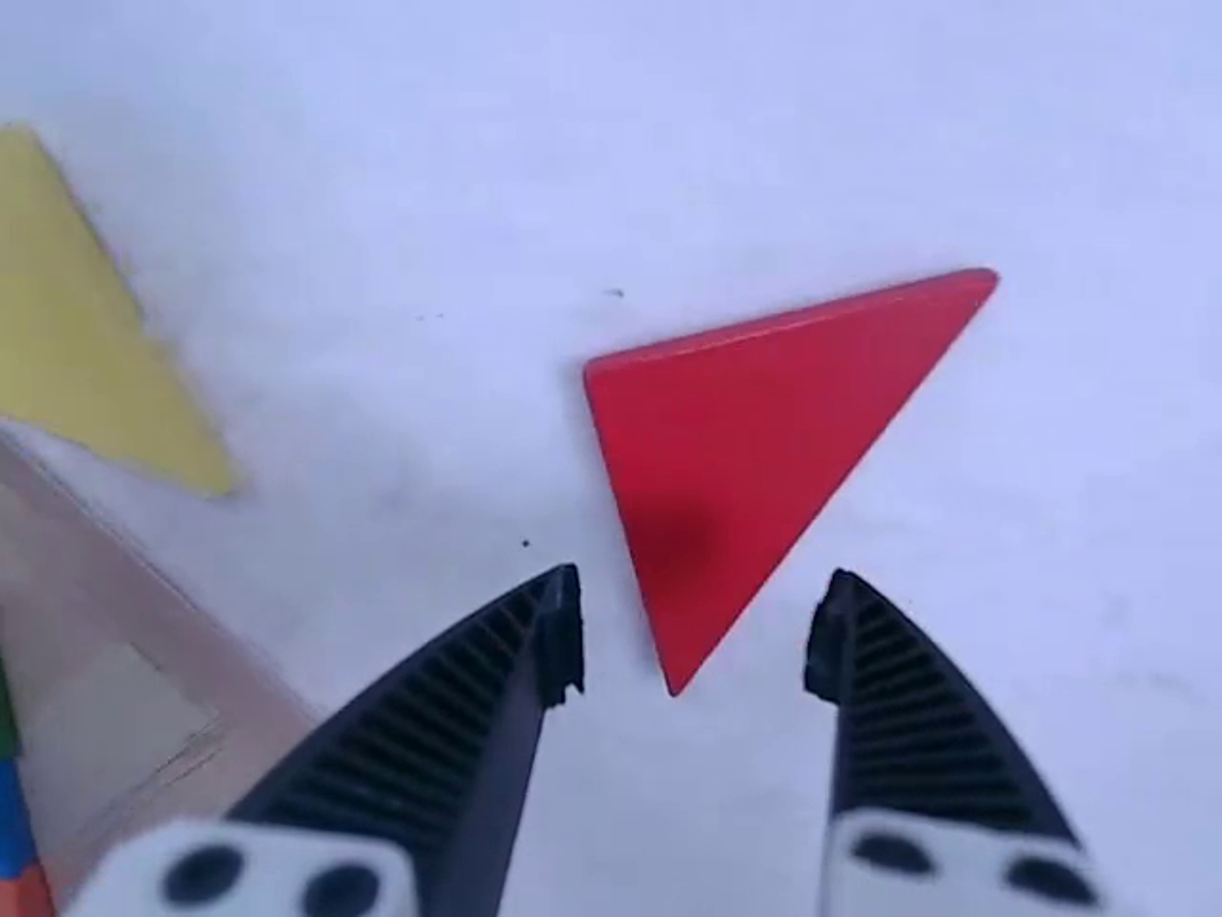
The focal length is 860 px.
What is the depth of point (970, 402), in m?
0.15
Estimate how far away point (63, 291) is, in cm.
14.5
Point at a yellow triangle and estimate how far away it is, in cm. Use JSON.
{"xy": [83, 348], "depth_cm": 14.8}
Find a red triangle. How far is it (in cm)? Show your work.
Position in the image: (762, 436)
Edge pixels: (654, 344), (838, 487)
Size in pixels = sqrt((838 - 654)**2 + (487 - 344)**2) = 233 px
Actual size ~ 4.3 cm
Depth = focal length * actual size / size in pixels = 860 * 4.3 / 233 = 15.9 cm
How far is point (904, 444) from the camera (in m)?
0.16
